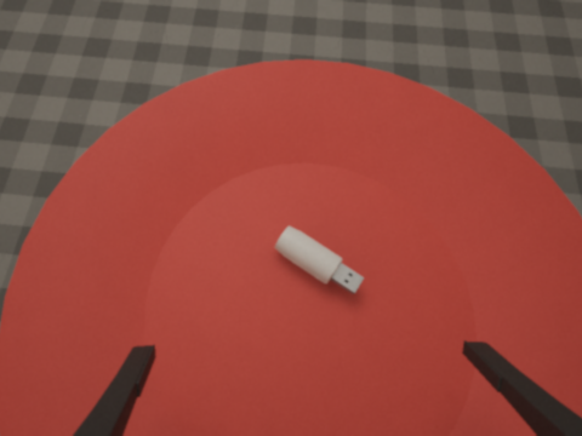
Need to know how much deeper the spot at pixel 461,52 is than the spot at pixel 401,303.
6 centimetres
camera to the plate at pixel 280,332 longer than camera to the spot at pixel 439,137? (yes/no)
No
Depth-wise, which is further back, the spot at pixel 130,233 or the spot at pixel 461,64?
The spot at pixel 461,64
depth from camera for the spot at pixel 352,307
17 centimetres
